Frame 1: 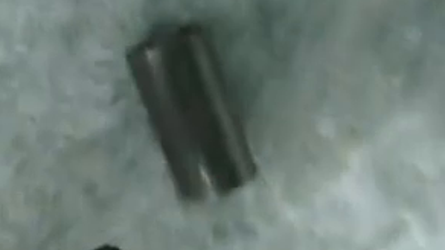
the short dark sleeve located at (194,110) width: 1.9 cm
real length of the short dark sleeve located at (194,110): 3.8 cm
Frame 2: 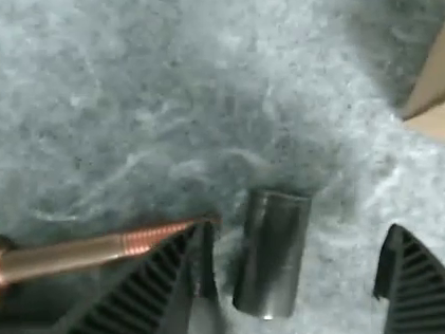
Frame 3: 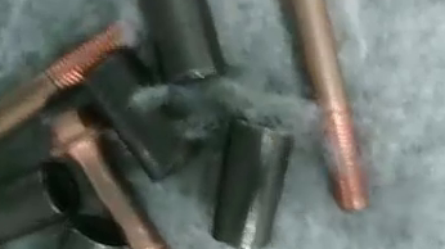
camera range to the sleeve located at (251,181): 15.3 cm
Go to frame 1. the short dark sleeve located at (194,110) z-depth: 14.5 cm
